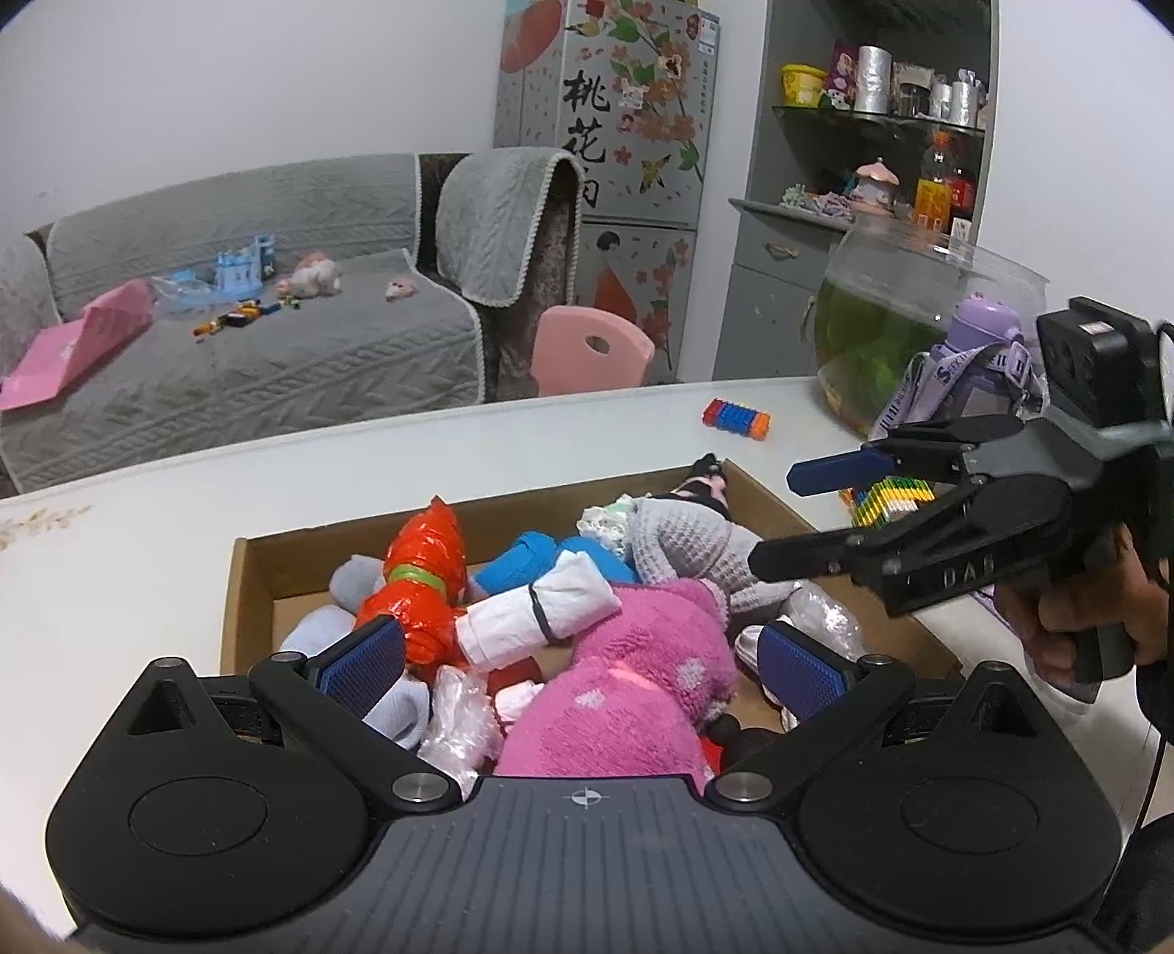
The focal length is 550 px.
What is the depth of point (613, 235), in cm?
136.3
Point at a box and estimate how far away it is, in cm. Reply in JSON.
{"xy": [254, 580], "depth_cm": 25.3}
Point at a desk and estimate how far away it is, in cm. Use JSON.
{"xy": [133, 544], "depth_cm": 30.6}
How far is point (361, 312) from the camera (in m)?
1.057
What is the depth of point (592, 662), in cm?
20.5
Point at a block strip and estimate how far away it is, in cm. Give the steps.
Pixel: (736, 419)
Edges: (703, 410), (769, 428)
Size in pixels = √((769 - 703)² + (428 - 410)²) = 68 px
Real size ≈ 7.1 cm
Distance = focal length · real size / size in pixels = 550 · 7.1 / 68 = 57.4 cm
